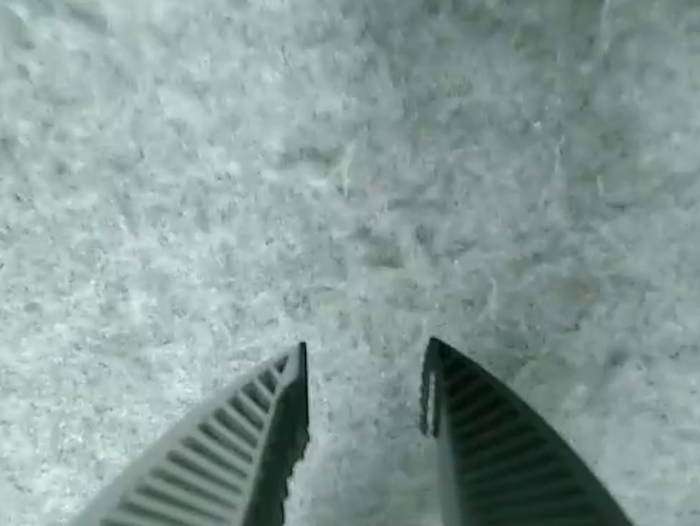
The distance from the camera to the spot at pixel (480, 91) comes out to 0.17 metres.
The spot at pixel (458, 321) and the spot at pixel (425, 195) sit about 0.04 metres from each other.
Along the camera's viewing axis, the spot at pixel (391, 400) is 0.21 metres out.
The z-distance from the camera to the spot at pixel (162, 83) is 0.17 metres.
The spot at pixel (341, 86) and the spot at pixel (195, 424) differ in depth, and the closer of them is the spot at pixel (195, 424).
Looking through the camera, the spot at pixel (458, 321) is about 0.20 metres away.
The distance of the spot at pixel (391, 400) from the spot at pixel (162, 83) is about 0.12 metres.
